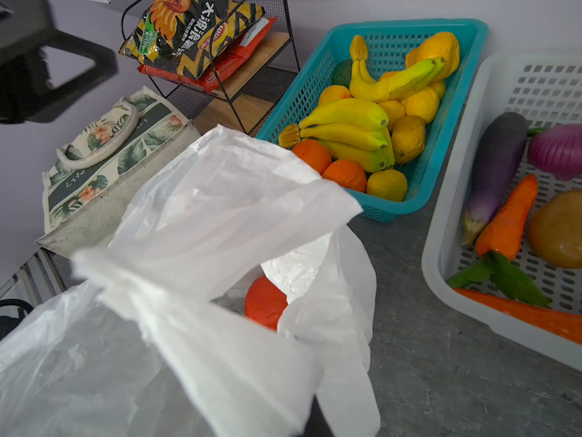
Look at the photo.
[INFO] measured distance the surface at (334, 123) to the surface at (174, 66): 28cm
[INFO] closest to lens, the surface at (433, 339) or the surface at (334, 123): The surface at (433, 339)
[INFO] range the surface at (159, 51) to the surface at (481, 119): 53cm
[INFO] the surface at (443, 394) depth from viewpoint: 28cm
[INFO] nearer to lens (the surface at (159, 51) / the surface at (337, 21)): The surface at (159, 51)
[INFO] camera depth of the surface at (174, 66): 38cm
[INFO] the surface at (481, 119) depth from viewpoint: 35cm
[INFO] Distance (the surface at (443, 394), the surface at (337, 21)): 61cm
